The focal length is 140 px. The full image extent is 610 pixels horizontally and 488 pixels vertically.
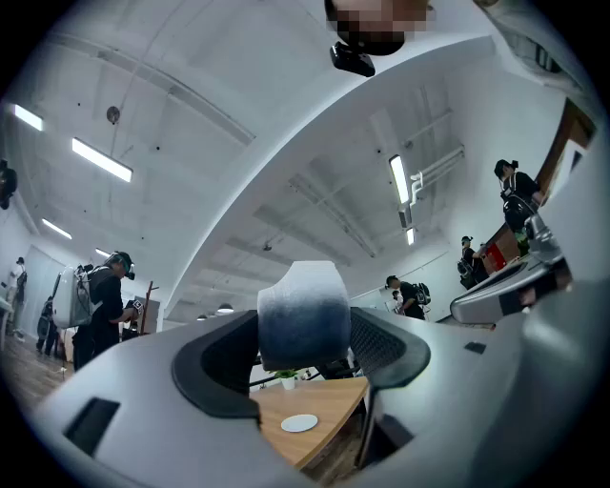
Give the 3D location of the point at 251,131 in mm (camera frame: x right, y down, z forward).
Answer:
(-750, -1567, 1674)

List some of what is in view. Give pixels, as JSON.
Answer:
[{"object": "plate", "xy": [299, 423]}]

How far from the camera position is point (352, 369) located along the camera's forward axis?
1033 millimetres

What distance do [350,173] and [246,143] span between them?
1872 mm

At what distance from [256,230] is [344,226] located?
89.54 inches

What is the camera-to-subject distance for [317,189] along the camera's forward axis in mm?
2611

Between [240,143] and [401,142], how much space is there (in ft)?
8.715

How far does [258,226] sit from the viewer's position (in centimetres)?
346.5

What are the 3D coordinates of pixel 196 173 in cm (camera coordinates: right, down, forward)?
(-192.5, -121.8, 209.1)

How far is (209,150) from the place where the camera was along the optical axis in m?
1.834

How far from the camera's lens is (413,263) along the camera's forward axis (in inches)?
194.53

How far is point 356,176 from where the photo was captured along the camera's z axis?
2.561 metres

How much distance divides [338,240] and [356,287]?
2863 mm

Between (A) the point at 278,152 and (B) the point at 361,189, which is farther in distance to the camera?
(B) the point at 361,189

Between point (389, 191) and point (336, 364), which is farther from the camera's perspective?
point (389, 191)

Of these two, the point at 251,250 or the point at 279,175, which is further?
the point at 251,250

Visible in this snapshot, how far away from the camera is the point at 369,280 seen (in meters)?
5.892

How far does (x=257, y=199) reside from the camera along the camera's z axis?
1111 mm
